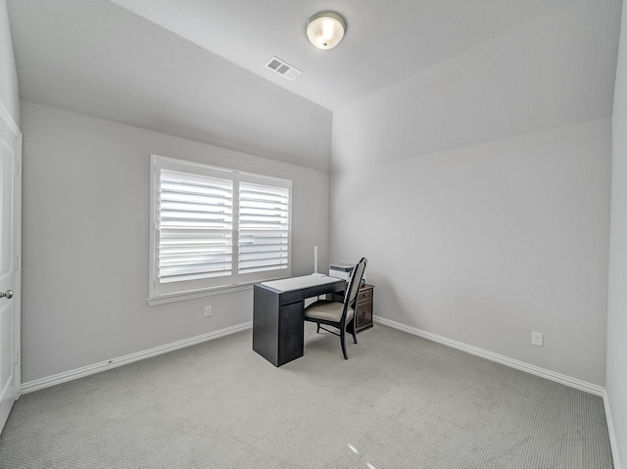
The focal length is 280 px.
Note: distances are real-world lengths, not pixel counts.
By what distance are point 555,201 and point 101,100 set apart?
13.5 feet

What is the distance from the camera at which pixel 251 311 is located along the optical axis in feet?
12.0

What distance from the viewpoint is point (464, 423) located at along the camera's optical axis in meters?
1.95

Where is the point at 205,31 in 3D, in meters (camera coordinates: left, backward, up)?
(0.83, -2.11, 1.55)

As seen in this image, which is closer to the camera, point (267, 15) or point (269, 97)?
point (267, 15)

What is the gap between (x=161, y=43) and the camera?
213cm

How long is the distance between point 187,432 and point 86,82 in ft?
8.93

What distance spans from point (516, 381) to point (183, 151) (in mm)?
3997

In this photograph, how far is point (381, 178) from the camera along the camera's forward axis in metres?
3.92

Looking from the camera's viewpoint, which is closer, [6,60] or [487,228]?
[6,60]

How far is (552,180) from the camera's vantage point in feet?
8.36

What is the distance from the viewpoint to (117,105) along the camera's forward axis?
8.04ft

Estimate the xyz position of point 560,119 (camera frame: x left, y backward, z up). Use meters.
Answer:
(-2.17, -2.43, 1.01)

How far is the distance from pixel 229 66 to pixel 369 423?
3121 mm

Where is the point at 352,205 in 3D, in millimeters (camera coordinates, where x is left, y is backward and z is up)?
(-604, -4320, 458)

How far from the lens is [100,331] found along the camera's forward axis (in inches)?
101

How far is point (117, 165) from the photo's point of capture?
261cm

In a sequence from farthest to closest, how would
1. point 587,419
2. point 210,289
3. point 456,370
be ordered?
point 210,289 > point 456,370 > point 587,419

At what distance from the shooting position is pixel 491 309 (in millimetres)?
2934

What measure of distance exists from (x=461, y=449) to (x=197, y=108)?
346 cm

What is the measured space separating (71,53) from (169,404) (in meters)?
2.69

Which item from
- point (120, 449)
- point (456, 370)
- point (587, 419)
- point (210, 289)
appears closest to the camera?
point (120, 449)
